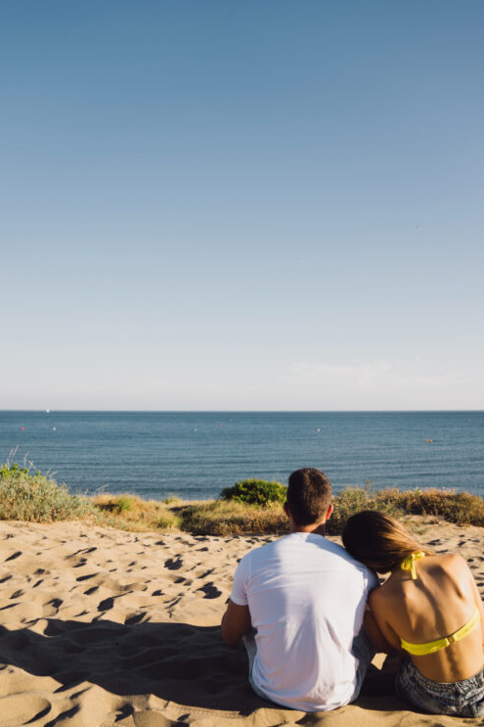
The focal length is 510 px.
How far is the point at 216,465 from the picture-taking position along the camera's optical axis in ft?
148

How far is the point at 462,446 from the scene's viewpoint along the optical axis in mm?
58775

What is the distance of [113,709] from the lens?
10.0ft

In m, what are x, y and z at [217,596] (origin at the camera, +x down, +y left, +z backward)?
(2.53, 0.27, -5.53)

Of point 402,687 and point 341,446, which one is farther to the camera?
point 341,446

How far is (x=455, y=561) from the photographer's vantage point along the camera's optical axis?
2.93m

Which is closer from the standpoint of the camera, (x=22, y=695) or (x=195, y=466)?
(x=22, y=695)

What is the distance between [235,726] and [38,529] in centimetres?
659

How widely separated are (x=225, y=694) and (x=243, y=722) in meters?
0.44

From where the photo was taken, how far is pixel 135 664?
3.76 metres

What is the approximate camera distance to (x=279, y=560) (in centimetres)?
295

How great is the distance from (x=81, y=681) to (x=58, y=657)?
0.52 meters

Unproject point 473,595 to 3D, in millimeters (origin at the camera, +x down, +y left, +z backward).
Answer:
(1332, -1322, -2948)

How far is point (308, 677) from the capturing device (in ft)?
9.49

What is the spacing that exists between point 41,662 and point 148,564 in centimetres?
318

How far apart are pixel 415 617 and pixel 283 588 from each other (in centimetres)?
74

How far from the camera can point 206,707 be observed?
311 cm

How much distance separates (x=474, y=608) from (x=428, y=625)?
29 centimetres

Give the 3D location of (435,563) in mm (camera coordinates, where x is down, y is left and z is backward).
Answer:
(1136, -1092, -2915)

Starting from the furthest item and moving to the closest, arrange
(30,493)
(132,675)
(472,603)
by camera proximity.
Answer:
1. (30,493)
2. (132,675)
3. (472,603)

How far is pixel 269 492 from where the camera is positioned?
54.7 ft

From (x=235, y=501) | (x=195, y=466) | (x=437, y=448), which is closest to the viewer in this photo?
(x=235, y=501)

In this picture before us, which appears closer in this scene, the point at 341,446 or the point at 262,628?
the point at 262,628
